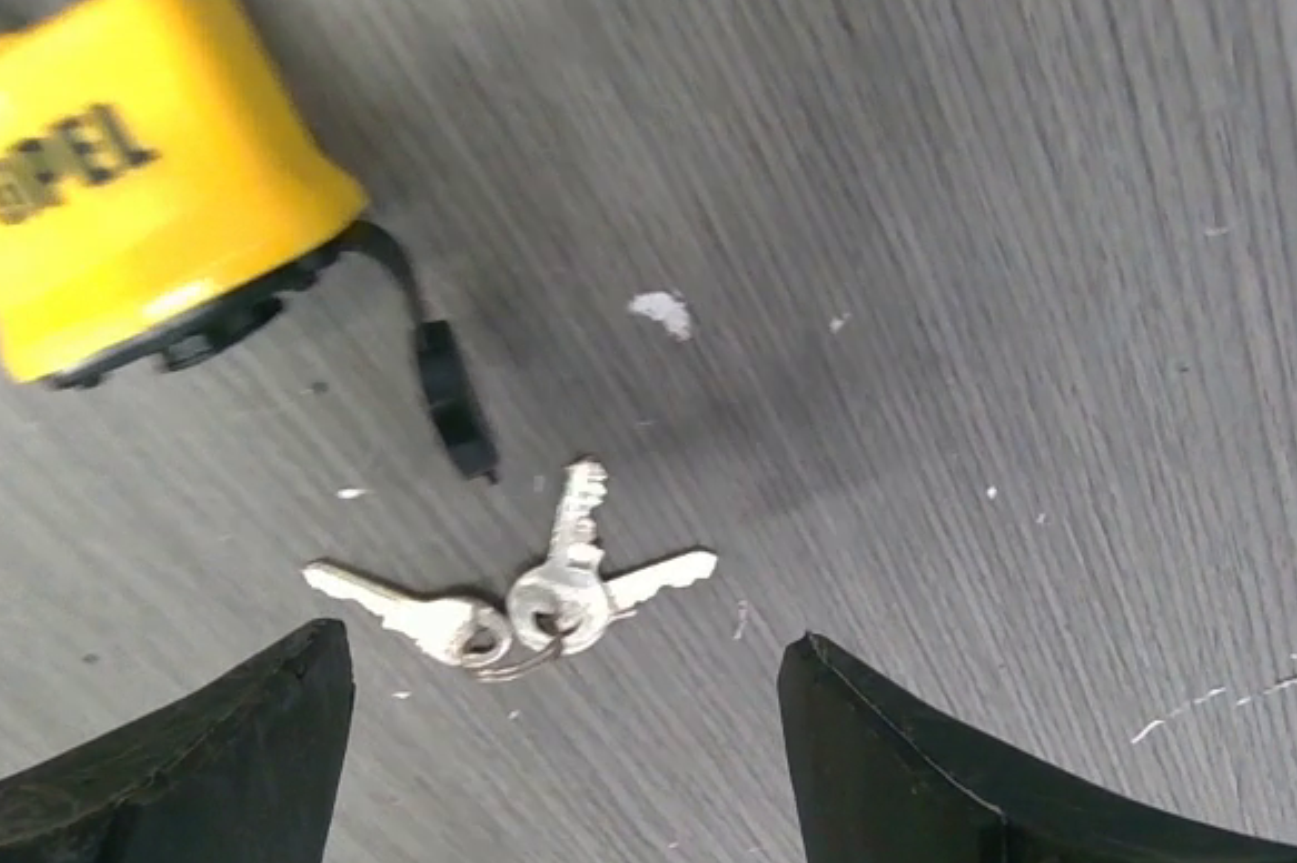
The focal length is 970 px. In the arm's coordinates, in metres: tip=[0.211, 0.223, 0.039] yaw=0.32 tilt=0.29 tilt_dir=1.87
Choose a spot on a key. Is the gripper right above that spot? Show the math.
Key: pixel (457, 630)
Spot straight below the gripper: (566, 536)
Gap right in the picture ≈ -0.022 m
Gap up in the picture ≈ -0.021 m
Picture right, in the arm's axes = (cos(yaw), sin(yaw)) = (cos(0.32), sin(0.32)) = (0.949, 0.315)
Picture up, in the arm's axes = (-sin(yaw), cos(yaw)) = (-0.315, 0.949)
Move = gap right × picture right + gap up × picture up = -0.022 × (0.949, 0.315) + (-0.021) × (-0.315, 0.949) = (-0.014, -0.027) m
Goal = tip + move = (0.211, 0.223) + (-0.014, -0.027) = (0.197, 0.196) m
Distance to move = √((-0.014)² + (-0.027)²) = 0.030 m
Lined up (within 0.02 m)? 0.030 ≥ 0.02, so no
